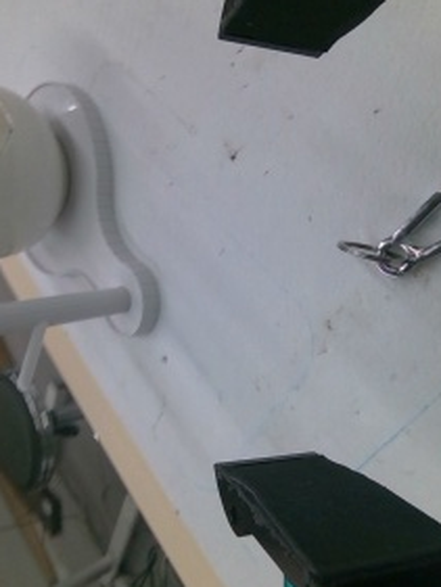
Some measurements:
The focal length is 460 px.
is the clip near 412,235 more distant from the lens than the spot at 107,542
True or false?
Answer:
false
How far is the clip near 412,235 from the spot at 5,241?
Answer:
~28.8 cm
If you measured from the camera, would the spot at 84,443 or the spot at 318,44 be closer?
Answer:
the spot at 318,44
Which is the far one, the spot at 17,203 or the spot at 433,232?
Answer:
the spot at 17,203
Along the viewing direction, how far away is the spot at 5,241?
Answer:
~34.4 cm
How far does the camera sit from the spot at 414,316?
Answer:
~20.7 cm
